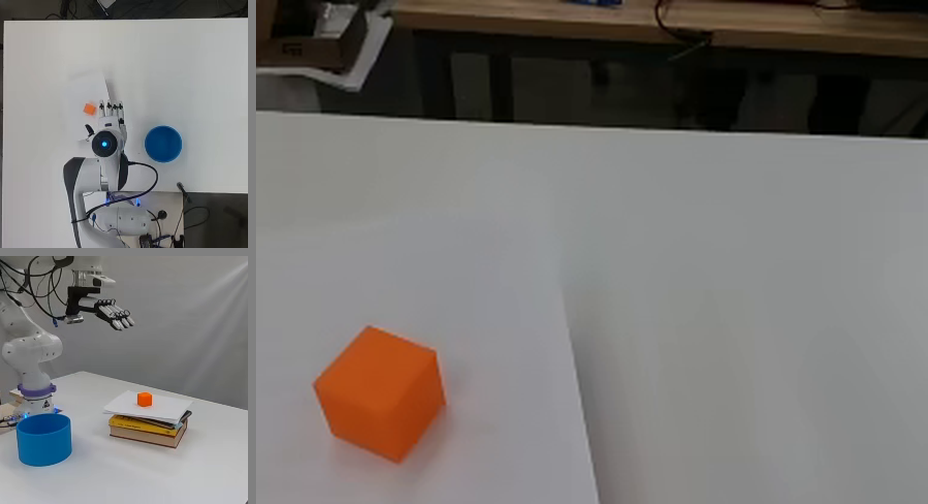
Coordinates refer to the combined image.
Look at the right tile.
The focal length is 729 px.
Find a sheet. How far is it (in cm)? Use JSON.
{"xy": [469, 500], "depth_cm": 33.3}
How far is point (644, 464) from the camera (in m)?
0.450
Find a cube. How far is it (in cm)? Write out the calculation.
Pixel: (380, 392)
Endpoints: (343, 440), (422, 342)
Apparent size = √((422 - 343)² + (440 - 342)²) = 126 px
Actual size ≈ 6.1 cm
Distance = focal length × actual size / apparent size = 729 × 6.1 / 126 = 35.3 cm
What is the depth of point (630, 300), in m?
0.545
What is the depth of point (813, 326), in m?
0.527
